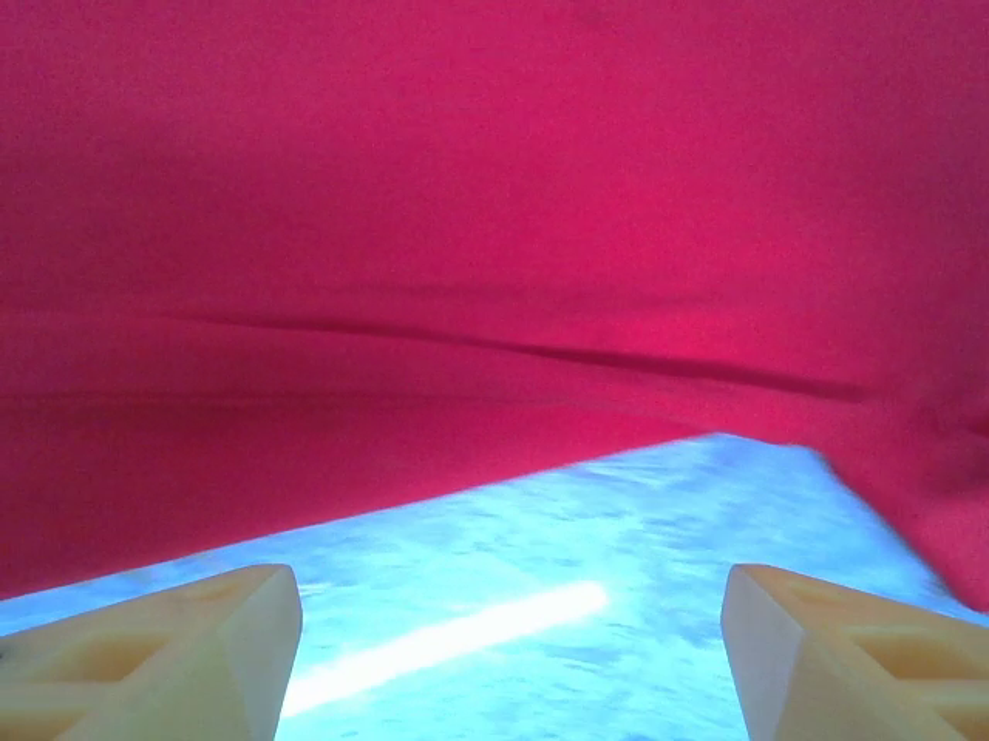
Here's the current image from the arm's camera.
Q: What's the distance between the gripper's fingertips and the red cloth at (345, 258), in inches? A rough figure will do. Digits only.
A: 4
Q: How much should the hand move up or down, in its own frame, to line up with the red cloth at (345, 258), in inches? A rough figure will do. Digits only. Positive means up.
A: 1
